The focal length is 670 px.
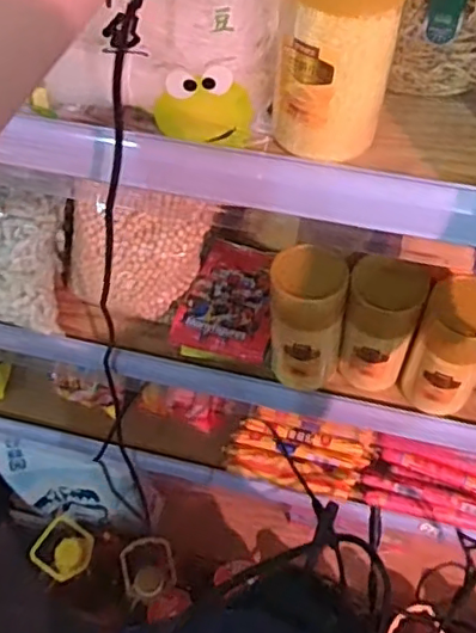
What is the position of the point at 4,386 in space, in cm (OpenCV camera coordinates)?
(-34.7, 10.3, 101.5)

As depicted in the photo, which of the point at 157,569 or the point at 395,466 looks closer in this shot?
the point at 395,466

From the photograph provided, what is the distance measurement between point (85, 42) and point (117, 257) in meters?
0.293

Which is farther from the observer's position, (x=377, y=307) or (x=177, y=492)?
(x=177, y=492)

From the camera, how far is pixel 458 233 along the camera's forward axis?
1.277 ft

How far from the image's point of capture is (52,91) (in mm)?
385

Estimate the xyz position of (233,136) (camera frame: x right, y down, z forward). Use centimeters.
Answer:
(-0.2, -10.9, 39.9)

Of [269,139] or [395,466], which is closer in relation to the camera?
[269,139]

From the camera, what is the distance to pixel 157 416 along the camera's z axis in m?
0.945

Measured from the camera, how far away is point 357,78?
1.136ft

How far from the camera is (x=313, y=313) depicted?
0.546m

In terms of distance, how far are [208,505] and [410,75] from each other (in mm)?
1351

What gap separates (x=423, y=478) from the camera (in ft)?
2.990

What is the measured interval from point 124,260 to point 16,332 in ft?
1.015

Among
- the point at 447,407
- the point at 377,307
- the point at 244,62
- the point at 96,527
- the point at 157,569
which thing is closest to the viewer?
the point at 244,62

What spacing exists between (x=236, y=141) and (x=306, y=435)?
1.950 ft

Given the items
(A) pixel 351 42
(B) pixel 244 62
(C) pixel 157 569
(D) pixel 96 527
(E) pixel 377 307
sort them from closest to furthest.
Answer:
(A) pixel 351 42, (B) pixel 244 62, (E) pixel 377 307, (C) pixel 157 569, (D) pixel 96 527

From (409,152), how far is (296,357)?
24.8 centimetres

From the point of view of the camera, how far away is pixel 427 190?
0.380 meters

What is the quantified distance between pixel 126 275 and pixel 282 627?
355 millimetres

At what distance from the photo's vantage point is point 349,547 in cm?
143.2

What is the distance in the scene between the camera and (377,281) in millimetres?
550

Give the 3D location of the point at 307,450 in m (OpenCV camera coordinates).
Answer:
(0.094, 0.180, 0.911)
